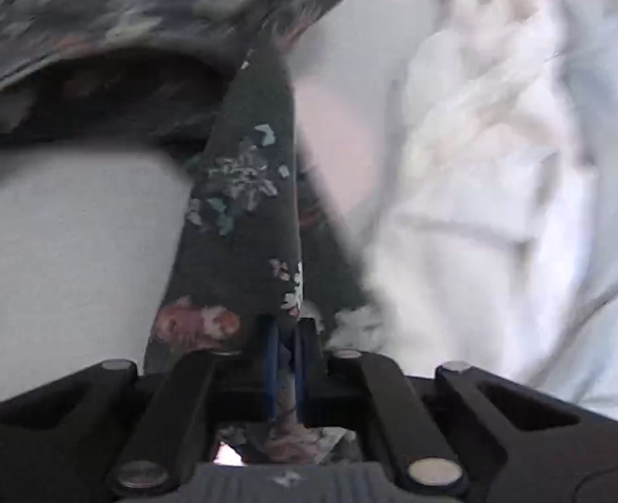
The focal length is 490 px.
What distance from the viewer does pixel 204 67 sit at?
197 mm

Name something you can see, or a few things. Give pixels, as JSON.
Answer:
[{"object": "floral garment", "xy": [230, 187]}]

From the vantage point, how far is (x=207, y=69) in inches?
7.78

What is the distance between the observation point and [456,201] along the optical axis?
227mm

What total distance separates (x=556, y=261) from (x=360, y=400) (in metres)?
0.17

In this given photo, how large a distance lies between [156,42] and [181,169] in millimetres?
55

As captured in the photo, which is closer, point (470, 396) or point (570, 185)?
point (470, 396)

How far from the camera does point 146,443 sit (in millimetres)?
63

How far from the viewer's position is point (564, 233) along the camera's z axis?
21.4 cm

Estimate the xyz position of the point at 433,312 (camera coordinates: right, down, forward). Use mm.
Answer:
(59, 29, 232)

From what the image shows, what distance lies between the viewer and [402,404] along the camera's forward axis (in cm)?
7.7

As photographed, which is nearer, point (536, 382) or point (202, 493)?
point (202, 493)

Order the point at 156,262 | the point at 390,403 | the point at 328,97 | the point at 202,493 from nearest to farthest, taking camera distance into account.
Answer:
1. the point at 202,493
2. the point at 390,403
3. the point at 156,262
4. the point at 328,97

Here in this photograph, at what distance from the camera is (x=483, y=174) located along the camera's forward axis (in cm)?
22.5

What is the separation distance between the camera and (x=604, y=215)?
0.22 meters

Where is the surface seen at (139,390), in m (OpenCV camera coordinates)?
(-0.029, 0.025, 0.082)

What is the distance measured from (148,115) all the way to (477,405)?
17.2cm

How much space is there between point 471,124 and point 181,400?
8.39 inches
